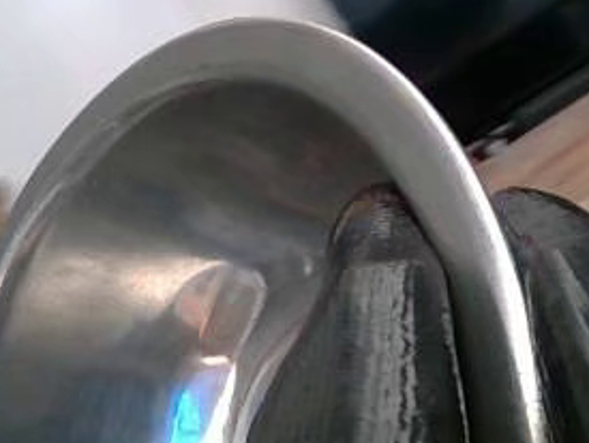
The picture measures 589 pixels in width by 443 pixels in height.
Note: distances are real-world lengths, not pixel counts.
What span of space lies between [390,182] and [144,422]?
0.286 feet

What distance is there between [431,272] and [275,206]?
7.2 centimetres

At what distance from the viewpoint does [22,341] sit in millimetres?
157

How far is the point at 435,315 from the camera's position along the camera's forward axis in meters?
0.069

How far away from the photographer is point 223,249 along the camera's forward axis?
0.499 ft

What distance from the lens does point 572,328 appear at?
0.066 metres

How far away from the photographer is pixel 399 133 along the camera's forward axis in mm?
89

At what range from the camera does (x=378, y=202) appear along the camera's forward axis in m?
0.087

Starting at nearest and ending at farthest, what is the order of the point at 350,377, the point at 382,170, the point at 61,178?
the point at 350,377
the point at 382,170
the point at 61,178

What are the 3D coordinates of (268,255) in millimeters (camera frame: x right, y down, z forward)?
(-4, 6, 151)

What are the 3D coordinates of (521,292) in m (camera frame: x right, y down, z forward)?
(0.019, 0.006, 0.072)

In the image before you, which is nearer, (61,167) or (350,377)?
(350,377)

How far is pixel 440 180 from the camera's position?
8.2 centimetres

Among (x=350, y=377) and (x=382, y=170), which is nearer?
(x=350, y=377)

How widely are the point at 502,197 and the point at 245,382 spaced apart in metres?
0.083

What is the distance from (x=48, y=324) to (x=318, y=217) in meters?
0.053

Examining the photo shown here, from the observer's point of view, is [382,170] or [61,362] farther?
[61,362]

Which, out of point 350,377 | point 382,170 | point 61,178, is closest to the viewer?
point 350,377

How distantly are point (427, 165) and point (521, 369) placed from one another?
0.95 inches

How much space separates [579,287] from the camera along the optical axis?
0.069m

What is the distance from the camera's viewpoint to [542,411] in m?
0.066

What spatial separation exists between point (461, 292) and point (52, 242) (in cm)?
9.8

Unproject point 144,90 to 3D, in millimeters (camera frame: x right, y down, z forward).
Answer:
(-23, -20, 136)
